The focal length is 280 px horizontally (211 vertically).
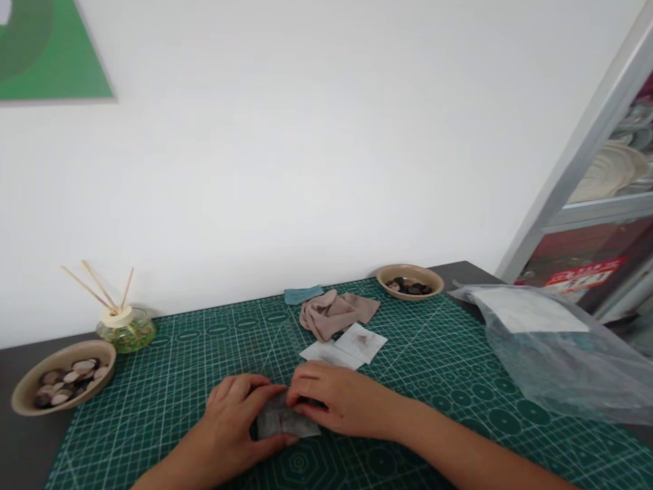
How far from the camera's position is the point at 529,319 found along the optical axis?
1.497 ft

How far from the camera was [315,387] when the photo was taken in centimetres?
31.1

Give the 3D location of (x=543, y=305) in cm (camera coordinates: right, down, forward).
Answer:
(33.8, 12.6, 50.0)

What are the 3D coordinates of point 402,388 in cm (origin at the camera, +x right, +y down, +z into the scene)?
(9.3, 24.3, 38.4)

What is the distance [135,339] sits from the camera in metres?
0.399

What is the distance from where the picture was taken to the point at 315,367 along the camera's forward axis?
13.27 inches

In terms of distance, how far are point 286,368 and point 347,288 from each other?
0.224 m

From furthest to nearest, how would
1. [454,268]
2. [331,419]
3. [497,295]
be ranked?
[454,268], [497,295], [331,419]

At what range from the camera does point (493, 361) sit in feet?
1.415

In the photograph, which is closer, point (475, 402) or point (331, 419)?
point (331, 419)

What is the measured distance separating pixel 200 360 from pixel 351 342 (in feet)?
0.741

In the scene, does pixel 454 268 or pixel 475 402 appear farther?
pixel 454 268

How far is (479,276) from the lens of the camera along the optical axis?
61.9 centimetres

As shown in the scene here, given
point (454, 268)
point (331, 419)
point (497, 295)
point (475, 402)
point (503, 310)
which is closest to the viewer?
point (331, 419)

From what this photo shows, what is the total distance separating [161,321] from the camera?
18.31 inches

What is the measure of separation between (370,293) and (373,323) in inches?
3.34

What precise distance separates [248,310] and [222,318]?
0.048 m

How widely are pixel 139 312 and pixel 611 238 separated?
165.2 cm

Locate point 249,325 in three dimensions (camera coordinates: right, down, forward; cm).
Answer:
(-13.1, 18.0, 46.7)

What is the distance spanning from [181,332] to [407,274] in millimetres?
428

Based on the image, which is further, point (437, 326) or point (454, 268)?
point (454, 268)

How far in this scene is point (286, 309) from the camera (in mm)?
506

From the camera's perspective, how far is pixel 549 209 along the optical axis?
637 millimetres
